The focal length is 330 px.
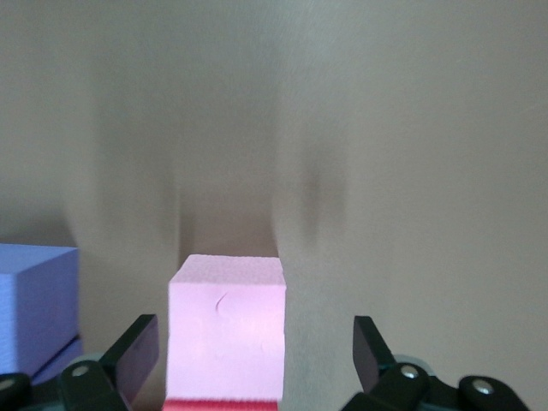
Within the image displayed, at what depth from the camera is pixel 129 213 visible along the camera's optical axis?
0.704 ft

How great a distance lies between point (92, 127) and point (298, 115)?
131 mm

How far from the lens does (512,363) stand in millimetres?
241

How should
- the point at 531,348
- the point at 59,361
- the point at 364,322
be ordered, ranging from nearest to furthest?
1. the point at 364,322
2. the point at 59,361
3. the point at 531,348

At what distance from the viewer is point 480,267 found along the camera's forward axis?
0.762 ft

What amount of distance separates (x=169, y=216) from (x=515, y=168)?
0.237 meters

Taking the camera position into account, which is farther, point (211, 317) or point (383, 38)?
point (383, 38)

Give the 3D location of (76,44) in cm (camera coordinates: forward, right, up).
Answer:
(20.2, -12.3, 10.1)

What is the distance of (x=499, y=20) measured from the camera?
8.51 inches

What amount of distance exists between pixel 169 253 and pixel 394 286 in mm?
155

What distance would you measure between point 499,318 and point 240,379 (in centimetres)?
19.5

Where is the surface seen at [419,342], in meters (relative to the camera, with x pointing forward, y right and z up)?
(0.235, 0.102, -0.095)

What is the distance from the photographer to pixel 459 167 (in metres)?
0.224

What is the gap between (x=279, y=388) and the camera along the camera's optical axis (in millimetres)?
161

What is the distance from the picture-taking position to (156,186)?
0.214m

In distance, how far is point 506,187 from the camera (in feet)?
0.747

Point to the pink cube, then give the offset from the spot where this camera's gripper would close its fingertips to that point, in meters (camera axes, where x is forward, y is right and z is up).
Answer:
[227, 330], offset (-0.012, -0.012, 0.007)

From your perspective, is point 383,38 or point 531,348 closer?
point 383,38
